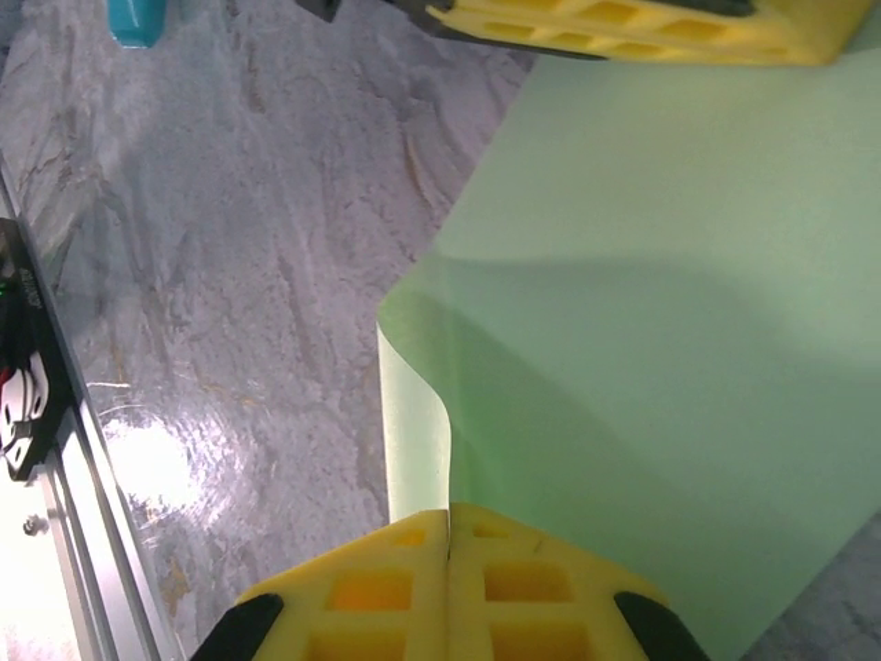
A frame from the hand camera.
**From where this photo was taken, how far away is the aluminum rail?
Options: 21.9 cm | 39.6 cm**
21.9 cm

